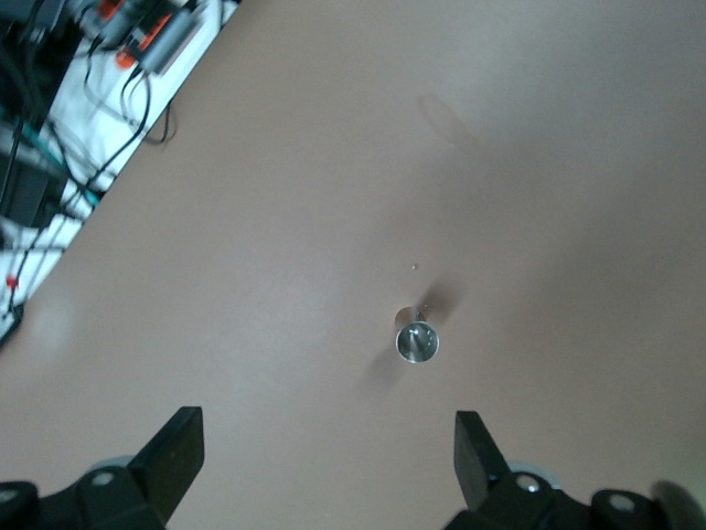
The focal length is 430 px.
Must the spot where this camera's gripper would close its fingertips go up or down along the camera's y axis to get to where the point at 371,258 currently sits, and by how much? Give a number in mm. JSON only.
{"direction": "up", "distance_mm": 77}

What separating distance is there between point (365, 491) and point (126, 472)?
588 millimetres

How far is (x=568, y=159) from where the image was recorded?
22.47 inches

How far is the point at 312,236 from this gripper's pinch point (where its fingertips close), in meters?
0.45

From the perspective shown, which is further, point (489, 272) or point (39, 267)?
point (39, 267)

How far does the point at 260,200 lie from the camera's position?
0.60 metres

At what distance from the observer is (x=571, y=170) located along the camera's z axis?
57.2cm

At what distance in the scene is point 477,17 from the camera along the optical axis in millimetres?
563

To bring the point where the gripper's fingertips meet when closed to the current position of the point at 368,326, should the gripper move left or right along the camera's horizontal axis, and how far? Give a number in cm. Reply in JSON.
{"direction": "right", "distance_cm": 2.8}

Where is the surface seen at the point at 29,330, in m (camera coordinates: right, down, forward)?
(-0.491, 0.091, 0.635)

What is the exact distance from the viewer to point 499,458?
4.62 inches

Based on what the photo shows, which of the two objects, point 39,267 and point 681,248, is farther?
point 39,267

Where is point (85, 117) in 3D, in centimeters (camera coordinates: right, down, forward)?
(-38.7, -21.7, 60.5)

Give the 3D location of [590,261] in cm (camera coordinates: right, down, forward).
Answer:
(31.9, -1.2, 58.0)

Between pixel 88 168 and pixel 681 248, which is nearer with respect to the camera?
pixel 681 248

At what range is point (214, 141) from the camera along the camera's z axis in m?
0.60

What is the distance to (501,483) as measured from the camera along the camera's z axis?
10.6cm

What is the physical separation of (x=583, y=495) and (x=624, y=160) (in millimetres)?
471

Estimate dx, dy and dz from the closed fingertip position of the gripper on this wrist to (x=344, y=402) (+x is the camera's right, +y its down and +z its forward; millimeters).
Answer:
(-7, 129, 451)

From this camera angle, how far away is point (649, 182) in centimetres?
56.7

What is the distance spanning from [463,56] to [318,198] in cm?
27.1

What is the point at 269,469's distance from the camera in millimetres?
630

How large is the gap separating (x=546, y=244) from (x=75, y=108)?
2.258 ft

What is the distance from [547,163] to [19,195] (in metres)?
0.73

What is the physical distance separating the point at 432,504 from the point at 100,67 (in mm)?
784
